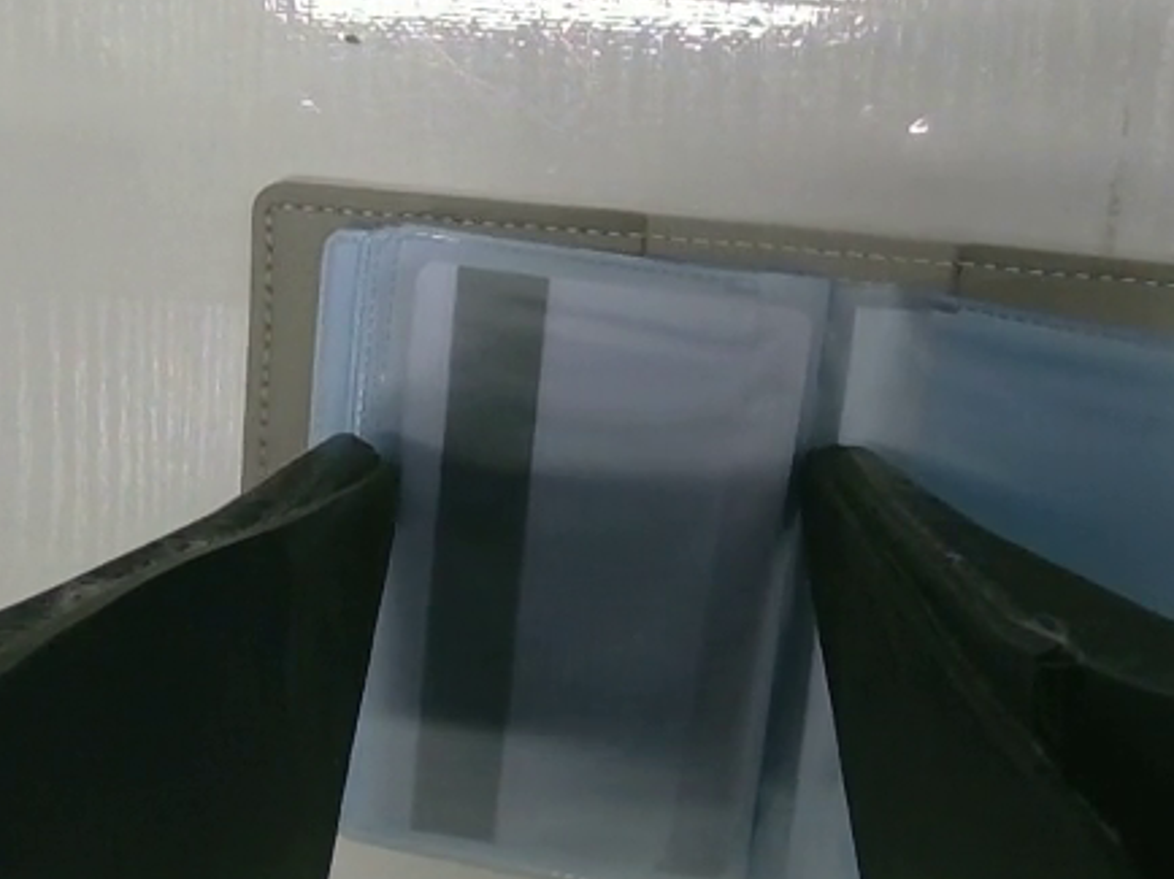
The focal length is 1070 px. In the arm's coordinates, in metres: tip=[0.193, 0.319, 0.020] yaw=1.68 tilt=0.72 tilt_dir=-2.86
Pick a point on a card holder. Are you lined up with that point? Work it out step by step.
Card holder: at (1123, 415)
Where the gripper would land if lowered vertically: (597, 471)
Offset right in the image ≈ 0.070 m
Offset up in the image ≈ 0.010 m
Image right, in the arm's axes = (cos(yaw), sin(yaw)) = (cos(1.68), sin(1.68)) = (-0.109, 0.994)
Image up, in the arm's axes = (-sin(yaw), cos(yaw)) = (-0.994, -0.109)
Move = offset right · image right + offset up · image up = 0.070 · (-0.109, 0.994) + 0.010 · (-0.994, -0.109) = (-0.018, 0.068) m
Goal = tip + move = (0.193, 0.319) + (-0.018, 0.068) = (0.175, 0.387) m
Length of the move = √((-0.018)² + 0.068²) = 0.070 m
Lined up (within 0.02 m)? 0.070 ≥ 0.02, so no
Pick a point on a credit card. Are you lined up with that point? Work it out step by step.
Credit card: at (637, 536)
Where the gripper would land if lowered vertically: (597, 471)
Offset right in the image ≈ 0.006 m
Offset up in the image ≈ -0.010 m
Image right, in the arm's axes = (cos(yaw), sin(yaw)) = (cos(1.68), sin(1.68)) = (-0.109, 0.994)
Image up, in the arm's axes = (-sin(yaw), cos(yaw)) = (-0.994, -0.109)
Move = offset right · image right + offset up · image up = 0.006 · (-0.109, 0.994) + (-0.010) · (-0.994, -0.109) = (0.009, 0.007) m
Goal = tip + move = (0.193, 0.319) + (0.009, 0.007) = (0.202, 0.326) m
Length of the move = √(0.009² + 0.007²) = 0.011 m
Lined up (within 0.02 m)? 0.011 < 0.02, so yes
